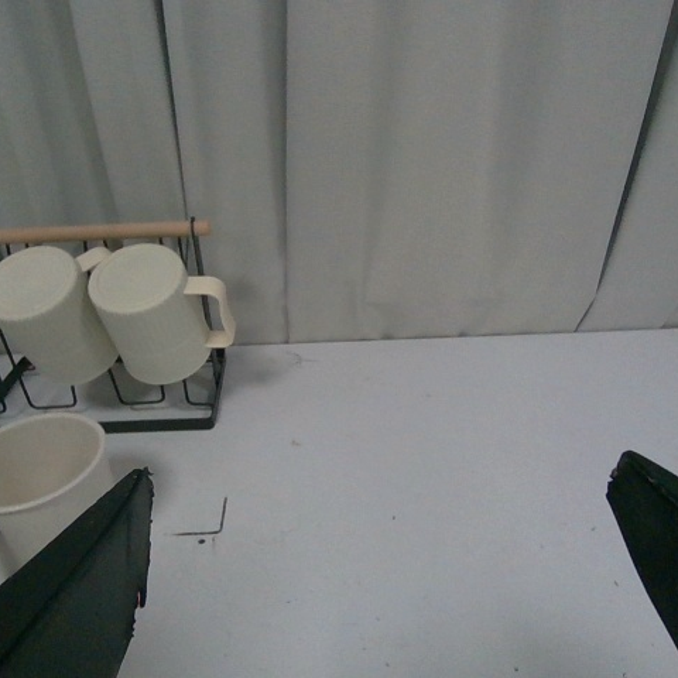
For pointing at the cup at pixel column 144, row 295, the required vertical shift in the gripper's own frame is down.
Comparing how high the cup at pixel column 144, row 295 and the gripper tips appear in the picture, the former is higher.
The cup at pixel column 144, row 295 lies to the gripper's left.
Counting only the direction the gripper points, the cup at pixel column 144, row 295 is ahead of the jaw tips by 31 centimetres.
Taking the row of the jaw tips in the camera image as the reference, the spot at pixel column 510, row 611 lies below it.
